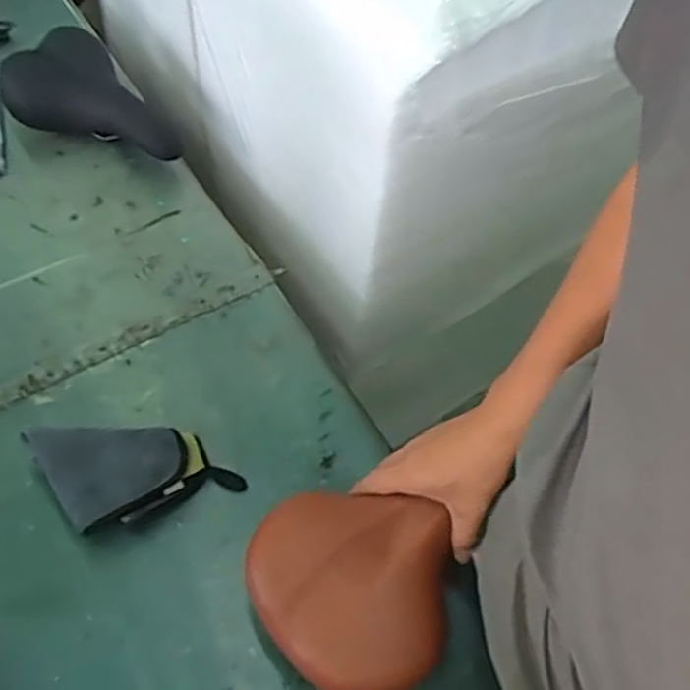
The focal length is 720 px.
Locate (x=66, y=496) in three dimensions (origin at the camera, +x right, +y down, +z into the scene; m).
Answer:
(-0.273, 0.149, 0.703)

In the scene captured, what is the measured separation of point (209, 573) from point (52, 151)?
625 millimetres

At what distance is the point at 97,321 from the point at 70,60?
1.280 feet

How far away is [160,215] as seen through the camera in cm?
93.0

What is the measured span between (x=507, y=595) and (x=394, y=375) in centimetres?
63.1

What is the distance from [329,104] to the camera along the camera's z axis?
979 mm

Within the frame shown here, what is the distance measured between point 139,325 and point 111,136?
0.307 meters

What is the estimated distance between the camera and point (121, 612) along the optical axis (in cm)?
67.8

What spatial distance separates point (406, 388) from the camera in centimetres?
123.2

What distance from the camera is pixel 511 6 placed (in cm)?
61.9

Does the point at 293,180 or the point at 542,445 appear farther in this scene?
the point at 293,180

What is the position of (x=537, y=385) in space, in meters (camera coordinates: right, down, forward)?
(0.151, 0.032, 0.563)

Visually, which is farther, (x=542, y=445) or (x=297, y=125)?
(x=297, y=125)

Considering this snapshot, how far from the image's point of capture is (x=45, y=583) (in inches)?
27.21

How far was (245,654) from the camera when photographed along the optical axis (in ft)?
2.160

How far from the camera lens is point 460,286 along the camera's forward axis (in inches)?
41.00

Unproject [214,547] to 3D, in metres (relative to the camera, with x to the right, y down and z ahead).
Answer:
(-0.130, 0.203, 0.719)

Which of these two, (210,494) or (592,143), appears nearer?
(210,494)

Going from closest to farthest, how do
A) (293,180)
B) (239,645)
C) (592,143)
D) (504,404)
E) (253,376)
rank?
(504,404) < (239,645) < (253,376) < (592,143) < (293,180)

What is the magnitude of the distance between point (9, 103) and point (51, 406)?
1.528 ft

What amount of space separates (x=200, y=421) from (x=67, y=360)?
167 mm

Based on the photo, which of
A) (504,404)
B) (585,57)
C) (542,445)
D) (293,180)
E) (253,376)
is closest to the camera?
(542,445)

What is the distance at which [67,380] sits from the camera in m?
0.800
